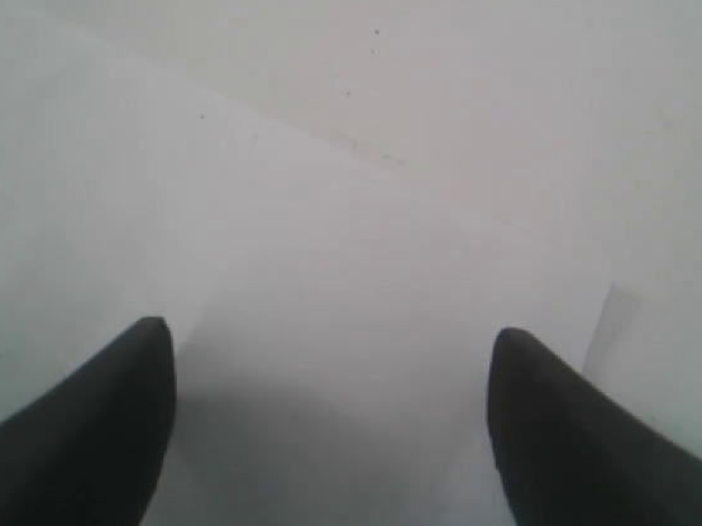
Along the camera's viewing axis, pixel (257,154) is 16cm out.
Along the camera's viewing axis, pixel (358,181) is 16cm out.
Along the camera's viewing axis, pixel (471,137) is 17cm out.
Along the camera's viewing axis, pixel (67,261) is 15cm out.
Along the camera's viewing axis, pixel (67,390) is 9cm out.
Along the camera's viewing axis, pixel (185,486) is 13cm out.
